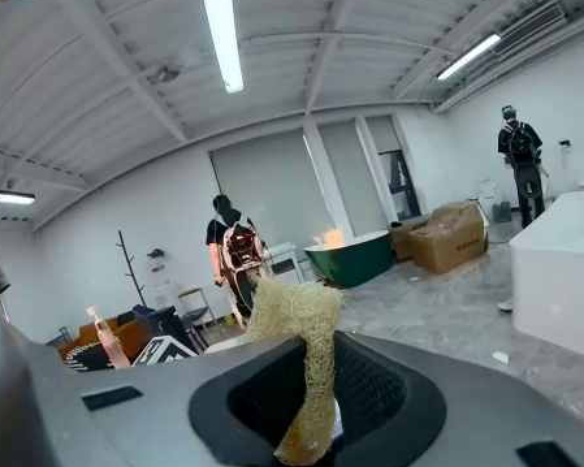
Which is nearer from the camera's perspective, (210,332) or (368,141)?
(210,332)

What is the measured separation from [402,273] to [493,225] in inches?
77.25

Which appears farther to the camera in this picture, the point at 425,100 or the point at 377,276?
the point at 425,100

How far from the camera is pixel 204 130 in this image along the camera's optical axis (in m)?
2.576

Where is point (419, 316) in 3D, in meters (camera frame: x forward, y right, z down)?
(1.294, 0.997, 0.673)

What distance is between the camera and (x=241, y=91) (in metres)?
2.211

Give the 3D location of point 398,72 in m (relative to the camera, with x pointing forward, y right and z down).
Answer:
(2.319, 1.591, -2.598)

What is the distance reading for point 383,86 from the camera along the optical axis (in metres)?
2.695

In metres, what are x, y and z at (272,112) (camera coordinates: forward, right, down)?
(2.679, -0.328, -1.781)

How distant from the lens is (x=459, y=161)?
3.124 m

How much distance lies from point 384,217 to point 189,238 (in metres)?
3.102

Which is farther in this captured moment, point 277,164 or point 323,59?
point 277,164

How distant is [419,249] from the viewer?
2.033 meters

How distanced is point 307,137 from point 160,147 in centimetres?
223.3

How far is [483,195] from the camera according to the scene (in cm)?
258.0

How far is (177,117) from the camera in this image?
7.340ft

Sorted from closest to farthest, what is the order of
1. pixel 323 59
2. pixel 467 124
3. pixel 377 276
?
pixel 323 59 < pixel 377 276 < pixel 467 124

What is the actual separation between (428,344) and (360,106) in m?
3.652

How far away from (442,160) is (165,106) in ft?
15.180

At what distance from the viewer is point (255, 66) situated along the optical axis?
1859 millimetres

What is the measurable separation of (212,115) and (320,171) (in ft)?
5.833

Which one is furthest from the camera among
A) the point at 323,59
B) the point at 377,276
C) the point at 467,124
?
the point at 467,124

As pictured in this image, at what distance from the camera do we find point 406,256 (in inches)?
95.05
